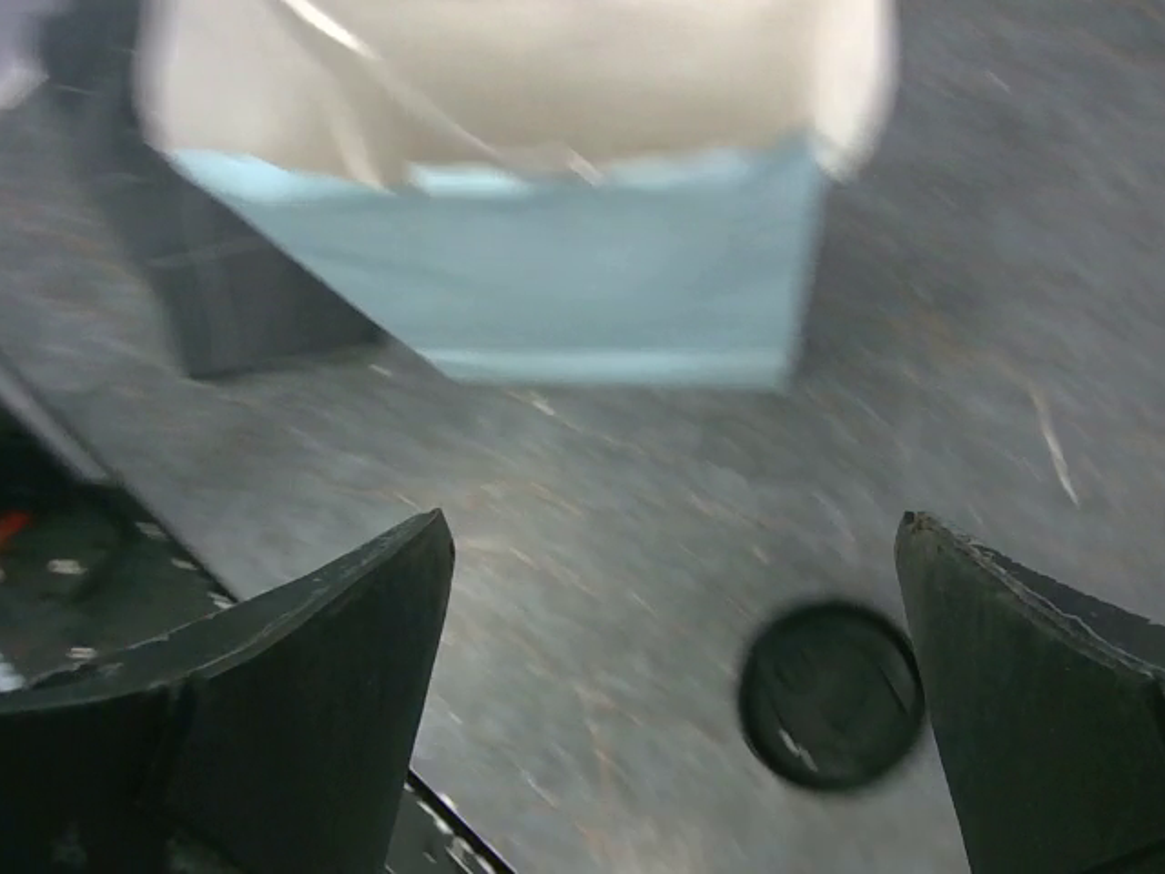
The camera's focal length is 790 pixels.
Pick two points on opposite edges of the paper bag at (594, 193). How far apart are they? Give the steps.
True size ≈ 19.7 cm
Endpoints: (213, 193), (823, 193)
Apparent size = 823 - 213 = 610 px
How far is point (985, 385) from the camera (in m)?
0.482
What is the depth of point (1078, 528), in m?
0.459
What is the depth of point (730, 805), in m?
0.436
